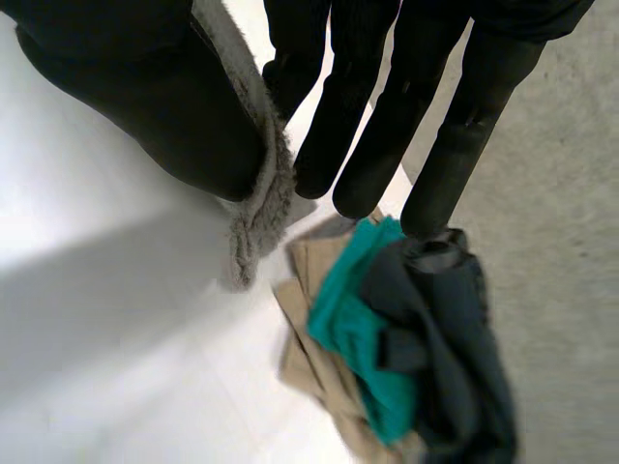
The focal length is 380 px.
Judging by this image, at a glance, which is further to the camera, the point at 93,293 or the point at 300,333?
the point at 300,333

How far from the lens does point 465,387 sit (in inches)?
11.46

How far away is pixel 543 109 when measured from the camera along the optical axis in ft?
1.900

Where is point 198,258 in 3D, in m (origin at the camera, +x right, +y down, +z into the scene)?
(-0.092, 0.026, 0.328)

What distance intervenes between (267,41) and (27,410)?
1.601 ft

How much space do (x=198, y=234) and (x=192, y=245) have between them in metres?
0.012

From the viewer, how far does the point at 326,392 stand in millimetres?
349

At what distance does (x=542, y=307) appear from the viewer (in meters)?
0.677

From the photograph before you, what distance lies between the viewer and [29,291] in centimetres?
23.2

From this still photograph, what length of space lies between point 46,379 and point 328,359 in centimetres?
22.2

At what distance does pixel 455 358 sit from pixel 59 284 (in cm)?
28.6

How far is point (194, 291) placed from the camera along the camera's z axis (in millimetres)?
315

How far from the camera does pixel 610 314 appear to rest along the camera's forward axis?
2.041ft

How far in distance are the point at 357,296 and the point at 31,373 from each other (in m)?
0.236

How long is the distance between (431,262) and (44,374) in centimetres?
27.0

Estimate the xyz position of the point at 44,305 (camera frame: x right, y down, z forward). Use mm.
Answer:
(-163, 48, 236)

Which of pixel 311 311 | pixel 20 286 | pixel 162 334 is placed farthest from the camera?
pixel 311 311

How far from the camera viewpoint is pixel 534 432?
765mm

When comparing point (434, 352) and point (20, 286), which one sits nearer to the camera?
point (20, 286)

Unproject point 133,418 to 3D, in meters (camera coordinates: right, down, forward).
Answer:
(-0.114, 0.126, 0.251)

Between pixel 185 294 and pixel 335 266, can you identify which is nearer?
pixel 185 294

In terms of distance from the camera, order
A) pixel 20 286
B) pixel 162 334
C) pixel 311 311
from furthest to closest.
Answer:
pixel 311 311 → pixel 162 334 → pixel 20 286

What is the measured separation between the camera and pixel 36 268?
23.9cm
